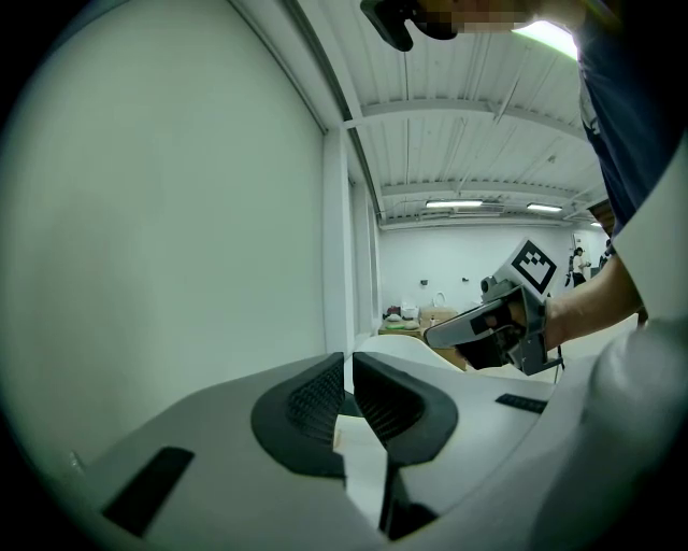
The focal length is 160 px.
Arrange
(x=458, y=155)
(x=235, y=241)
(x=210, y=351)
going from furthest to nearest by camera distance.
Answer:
(x=458, y=155), (x=235, y=241), (x=210, y=351)

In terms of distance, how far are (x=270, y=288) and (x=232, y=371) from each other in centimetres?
34.2

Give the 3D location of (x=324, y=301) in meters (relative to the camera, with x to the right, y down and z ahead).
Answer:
(-0.148, 0.204, 1.174)

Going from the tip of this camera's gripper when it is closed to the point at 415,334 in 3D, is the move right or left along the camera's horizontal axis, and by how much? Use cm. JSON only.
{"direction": "right", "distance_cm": 73.9}

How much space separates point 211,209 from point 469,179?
11.731 feet

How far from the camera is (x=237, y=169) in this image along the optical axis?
0.454 metres

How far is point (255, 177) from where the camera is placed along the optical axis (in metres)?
0.543

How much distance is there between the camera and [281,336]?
685mm

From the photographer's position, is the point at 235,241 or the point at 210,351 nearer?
the point at 210,351

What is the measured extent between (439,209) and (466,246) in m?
1.228

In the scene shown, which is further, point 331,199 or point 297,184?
point 331,199

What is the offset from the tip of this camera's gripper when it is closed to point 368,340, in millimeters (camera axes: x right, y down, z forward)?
(226, 599, 1407)

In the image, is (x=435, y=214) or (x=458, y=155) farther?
(x=435, y=214)

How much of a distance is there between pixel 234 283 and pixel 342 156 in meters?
1.319

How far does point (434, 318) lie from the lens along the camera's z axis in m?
1.903

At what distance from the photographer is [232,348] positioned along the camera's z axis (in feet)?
1.428

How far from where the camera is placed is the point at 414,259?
159.27 inches

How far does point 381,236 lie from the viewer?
435.3 cm

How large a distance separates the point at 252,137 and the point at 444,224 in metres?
4.224

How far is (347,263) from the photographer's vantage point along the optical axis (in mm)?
1213

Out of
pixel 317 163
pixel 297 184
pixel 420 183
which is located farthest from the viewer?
pixel 420 183

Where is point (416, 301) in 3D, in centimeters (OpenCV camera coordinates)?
(186.9, 71.9, 397.0)

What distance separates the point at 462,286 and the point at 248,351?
180.50 inches

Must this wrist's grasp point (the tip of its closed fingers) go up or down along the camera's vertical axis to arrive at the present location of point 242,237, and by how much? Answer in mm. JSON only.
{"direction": "up", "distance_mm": 182}

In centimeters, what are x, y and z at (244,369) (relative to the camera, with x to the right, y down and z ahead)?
(-34.6, 33.2, 46.4)

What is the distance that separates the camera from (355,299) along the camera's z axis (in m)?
2.058

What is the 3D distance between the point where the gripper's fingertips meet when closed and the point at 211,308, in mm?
475
